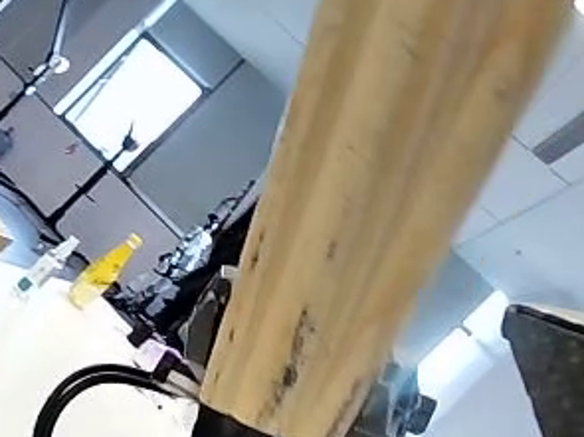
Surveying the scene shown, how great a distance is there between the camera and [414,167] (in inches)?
5.74

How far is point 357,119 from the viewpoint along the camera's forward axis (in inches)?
5.66

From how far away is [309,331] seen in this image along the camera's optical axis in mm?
170

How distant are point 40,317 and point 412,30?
96.5cm

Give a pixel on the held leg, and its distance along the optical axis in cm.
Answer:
[426, 117], 14.1 cm

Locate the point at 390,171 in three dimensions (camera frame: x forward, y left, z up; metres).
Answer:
(0.147, -0.023, 0.011)

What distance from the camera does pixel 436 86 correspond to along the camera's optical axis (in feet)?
0.452

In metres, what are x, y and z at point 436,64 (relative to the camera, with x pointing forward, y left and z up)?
(0.136, -0.030, 0.032)

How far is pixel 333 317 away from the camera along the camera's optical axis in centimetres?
16.7

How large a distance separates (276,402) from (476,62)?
0.108 meters

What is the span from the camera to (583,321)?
3.28 inches

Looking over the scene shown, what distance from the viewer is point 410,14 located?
13.3 cm

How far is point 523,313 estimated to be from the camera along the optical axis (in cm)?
9.4
